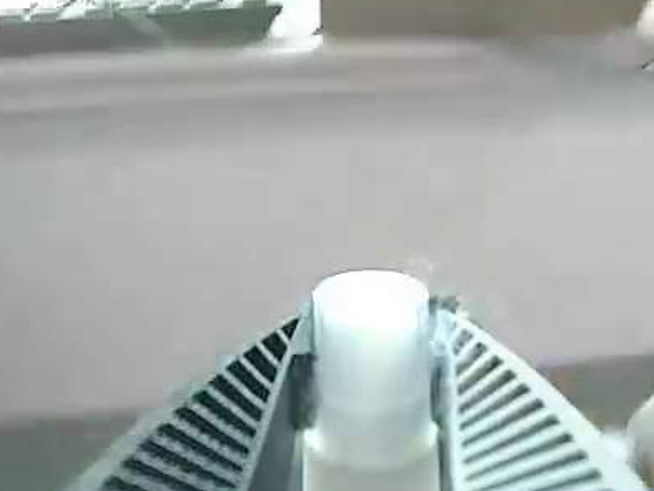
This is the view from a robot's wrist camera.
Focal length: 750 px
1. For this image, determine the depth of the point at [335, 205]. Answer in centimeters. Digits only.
50.7
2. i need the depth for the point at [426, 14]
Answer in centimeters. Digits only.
41.1
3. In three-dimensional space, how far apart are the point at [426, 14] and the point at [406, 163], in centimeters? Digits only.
11.3
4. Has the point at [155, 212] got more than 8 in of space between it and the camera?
yes
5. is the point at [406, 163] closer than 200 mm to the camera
no
